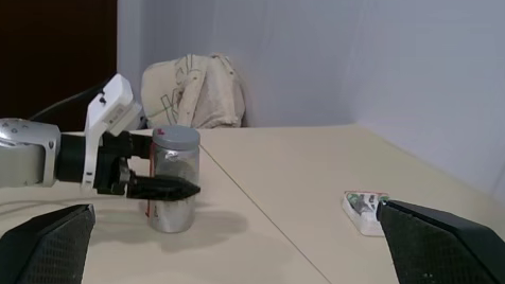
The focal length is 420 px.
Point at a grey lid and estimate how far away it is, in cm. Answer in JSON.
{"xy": [168, 137], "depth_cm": 43.7}
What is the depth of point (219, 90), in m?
1.285
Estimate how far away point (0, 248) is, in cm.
7.3
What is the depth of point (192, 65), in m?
1.365
